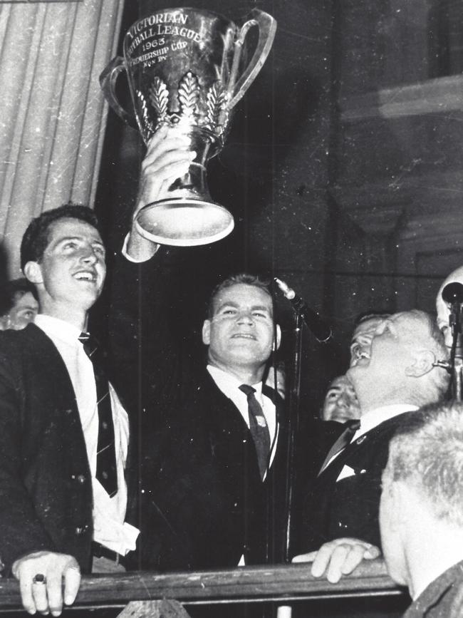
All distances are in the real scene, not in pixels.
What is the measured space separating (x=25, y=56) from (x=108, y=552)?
2.37 m

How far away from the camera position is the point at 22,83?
418 centimetres

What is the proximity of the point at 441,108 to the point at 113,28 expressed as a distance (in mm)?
2714

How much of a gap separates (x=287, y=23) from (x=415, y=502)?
212 inches

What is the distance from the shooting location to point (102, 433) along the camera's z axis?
285 centimetres

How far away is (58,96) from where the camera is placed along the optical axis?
165 inches

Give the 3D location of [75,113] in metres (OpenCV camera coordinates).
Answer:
(-0.67, -0.84, 4.16)

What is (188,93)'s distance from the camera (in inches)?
105

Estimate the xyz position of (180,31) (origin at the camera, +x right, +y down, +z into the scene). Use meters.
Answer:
(-0.14, -0.77, 2.69)

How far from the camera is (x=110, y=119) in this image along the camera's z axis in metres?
4.49

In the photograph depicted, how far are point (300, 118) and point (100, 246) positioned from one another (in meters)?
3.68

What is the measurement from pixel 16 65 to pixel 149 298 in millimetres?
1655

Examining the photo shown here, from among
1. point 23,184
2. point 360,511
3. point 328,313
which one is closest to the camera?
point 360,511

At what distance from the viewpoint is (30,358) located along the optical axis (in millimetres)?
2799

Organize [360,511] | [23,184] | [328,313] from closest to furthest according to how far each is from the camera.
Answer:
[360,511] → [23,184] → [328,313]

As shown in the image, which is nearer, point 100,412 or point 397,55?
point 100,412

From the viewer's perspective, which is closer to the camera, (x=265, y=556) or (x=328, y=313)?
(x=265, y=556)

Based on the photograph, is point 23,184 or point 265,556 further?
point 23,184

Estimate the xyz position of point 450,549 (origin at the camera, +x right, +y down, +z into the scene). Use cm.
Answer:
(38, 41, 167)

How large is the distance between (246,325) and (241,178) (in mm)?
3122

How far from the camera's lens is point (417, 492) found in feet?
5.72

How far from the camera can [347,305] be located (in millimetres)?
6074

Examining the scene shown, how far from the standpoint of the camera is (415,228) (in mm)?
6141
